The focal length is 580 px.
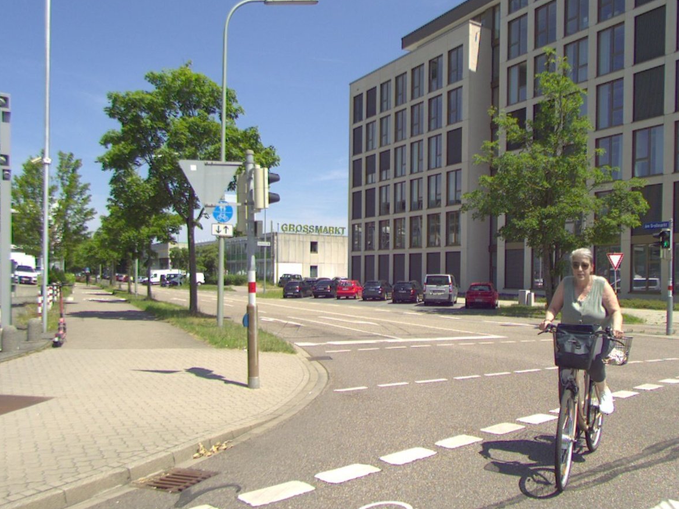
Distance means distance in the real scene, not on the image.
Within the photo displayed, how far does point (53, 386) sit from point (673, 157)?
120ft

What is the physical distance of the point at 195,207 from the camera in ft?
63.0

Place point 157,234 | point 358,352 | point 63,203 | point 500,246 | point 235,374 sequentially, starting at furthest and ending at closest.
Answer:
point 500,246
point 157,234
point 63,203
point 358,352
point 235,374

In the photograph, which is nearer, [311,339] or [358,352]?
[358,352]

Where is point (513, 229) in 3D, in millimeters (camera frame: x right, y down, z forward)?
(8678, -1190, 28648)

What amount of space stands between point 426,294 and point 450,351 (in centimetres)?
2281

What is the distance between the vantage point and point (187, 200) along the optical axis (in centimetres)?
1946

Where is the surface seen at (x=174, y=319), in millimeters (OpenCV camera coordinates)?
(-4886, 1880, 17179)

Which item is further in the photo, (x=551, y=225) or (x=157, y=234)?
(x=157, y=234)

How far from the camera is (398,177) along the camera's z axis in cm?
5834

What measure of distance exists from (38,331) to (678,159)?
35.3 m

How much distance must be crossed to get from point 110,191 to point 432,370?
1252 centimetres

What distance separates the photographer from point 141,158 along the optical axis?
18.8m

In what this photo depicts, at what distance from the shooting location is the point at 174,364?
9.85 m

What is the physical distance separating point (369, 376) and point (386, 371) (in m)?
0.63

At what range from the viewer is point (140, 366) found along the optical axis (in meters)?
9.40

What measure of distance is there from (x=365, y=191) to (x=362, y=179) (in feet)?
4.72

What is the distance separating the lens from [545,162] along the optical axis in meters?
26.1

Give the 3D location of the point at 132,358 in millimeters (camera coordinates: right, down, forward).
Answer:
(-3590, 1750, 10056)

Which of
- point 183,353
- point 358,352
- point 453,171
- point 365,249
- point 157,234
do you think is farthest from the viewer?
point 365,249

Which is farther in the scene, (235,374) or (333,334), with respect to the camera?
(333,334)

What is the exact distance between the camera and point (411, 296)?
37600mm

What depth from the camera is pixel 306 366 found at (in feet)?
33.4
